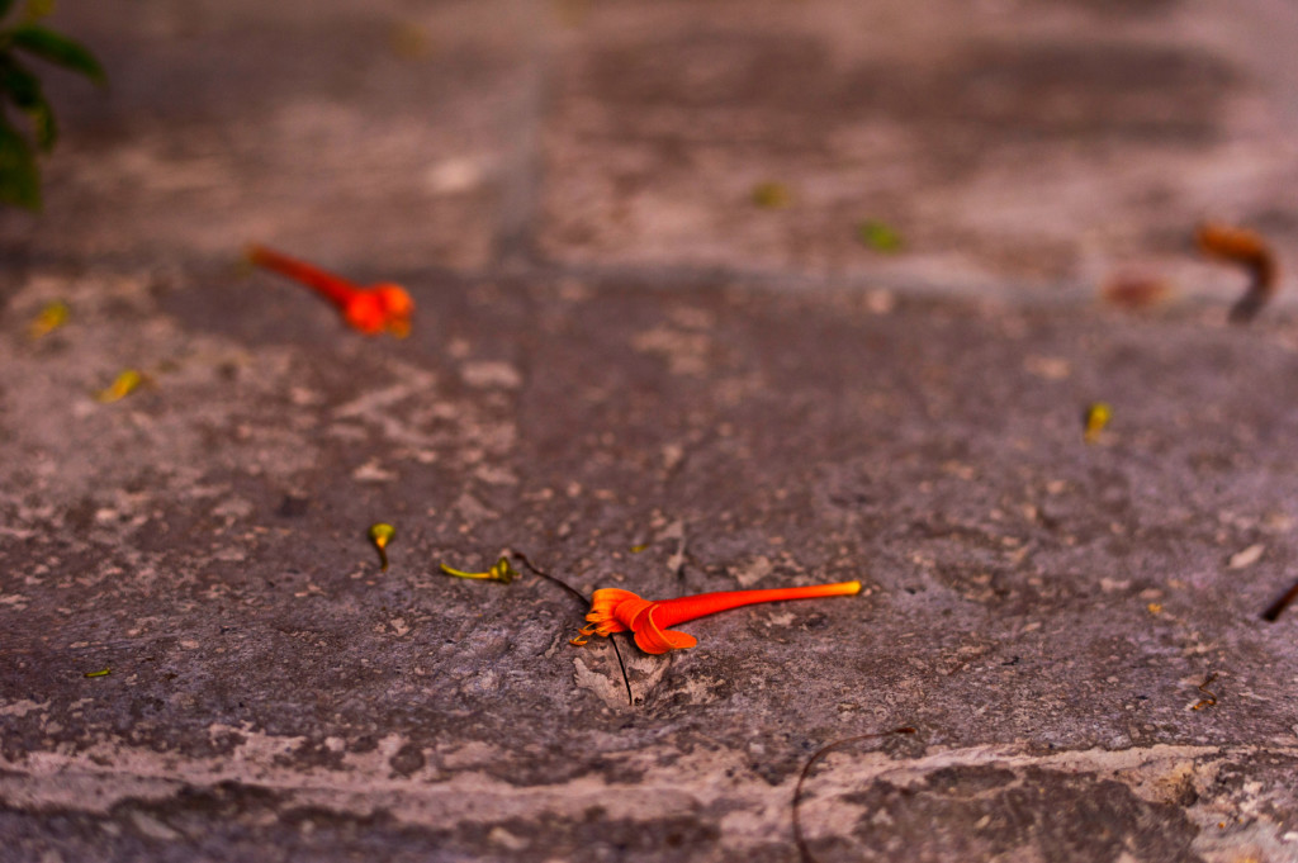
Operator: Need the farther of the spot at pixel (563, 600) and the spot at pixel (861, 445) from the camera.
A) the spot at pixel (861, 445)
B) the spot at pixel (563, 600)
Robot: A)
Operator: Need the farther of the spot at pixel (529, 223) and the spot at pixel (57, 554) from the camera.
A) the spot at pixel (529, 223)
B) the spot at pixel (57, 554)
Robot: A)
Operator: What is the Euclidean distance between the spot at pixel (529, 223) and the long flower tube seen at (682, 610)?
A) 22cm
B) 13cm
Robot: A)
